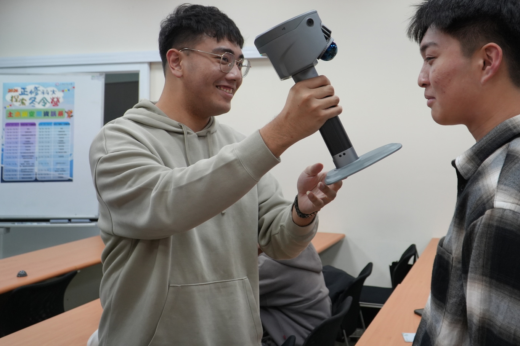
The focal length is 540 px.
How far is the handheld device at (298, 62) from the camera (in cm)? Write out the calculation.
Opposite edges: (289, 19), (365, 168)
Physical span ~ 32.7 cm
Span in pixels = sqrt((365 - 289)**2 + (168 - 19)**2) = 167 px
Depth = focal length * physical span / span in pixels = 540 * 32.7 / 167 = 105.7 cm
